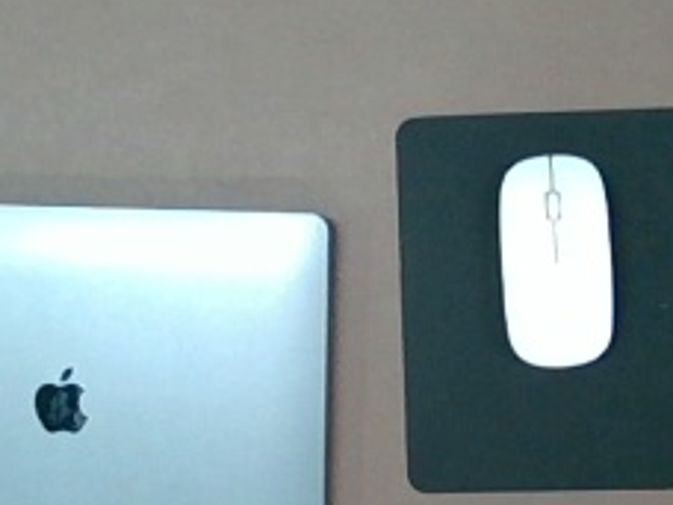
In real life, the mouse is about 11.3 centimeters long.
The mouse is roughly 6.0 centimeters across.
